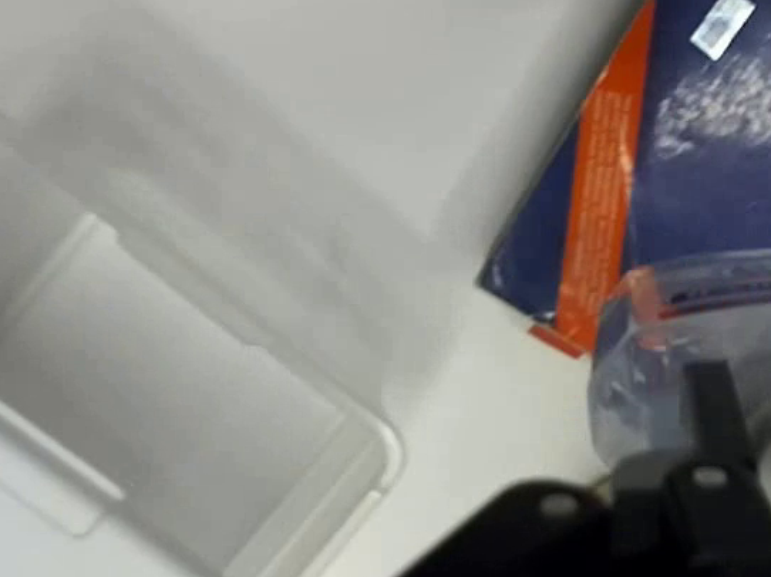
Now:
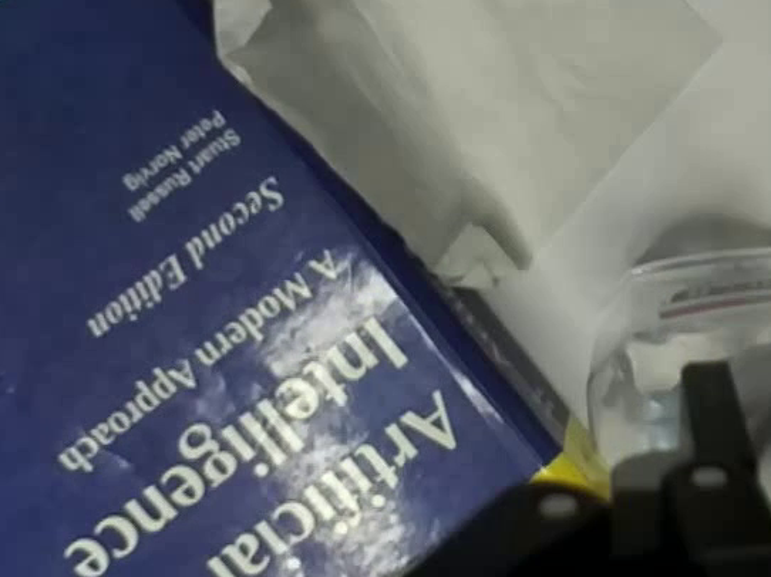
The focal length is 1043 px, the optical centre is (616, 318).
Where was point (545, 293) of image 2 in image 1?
out of view
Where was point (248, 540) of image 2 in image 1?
out of view
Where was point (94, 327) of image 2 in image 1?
out of view
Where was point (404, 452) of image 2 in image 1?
out of view
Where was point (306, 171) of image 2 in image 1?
out of view
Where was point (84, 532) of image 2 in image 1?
out of view
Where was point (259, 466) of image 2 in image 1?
out of view
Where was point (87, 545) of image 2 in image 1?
out of view
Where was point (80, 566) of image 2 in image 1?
out of view
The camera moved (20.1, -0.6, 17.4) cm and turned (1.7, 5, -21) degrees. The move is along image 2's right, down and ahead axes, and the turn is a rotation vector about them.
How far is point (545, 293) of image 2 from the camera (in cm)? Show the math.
Match in image 1: out of view, so can't triangulate
Depth by eye ≈ 32.2 cm
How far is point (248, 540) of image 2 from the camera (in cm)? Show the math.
Match in image 1: out of view, so can't triangulate
Depth by eye ≈ 28.7 cm
